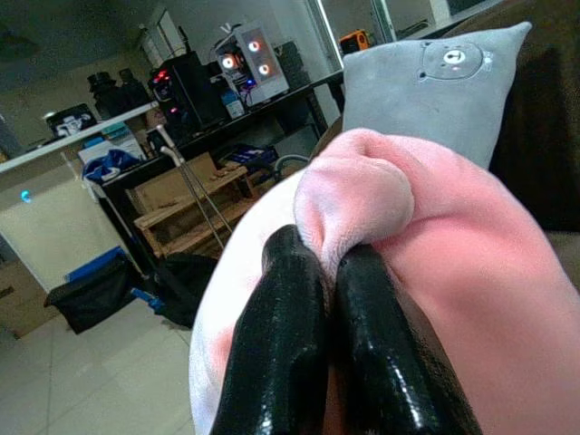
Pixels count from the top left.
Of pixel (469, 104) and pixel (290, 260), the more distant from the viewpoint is pixel (469, 104).
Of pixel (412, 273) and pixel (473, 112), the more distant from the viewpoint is pixel (473, 112).
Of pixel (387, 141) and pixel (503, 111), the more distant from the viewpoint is pixel (503, 111).
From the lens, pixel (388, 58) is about 544 mm away.
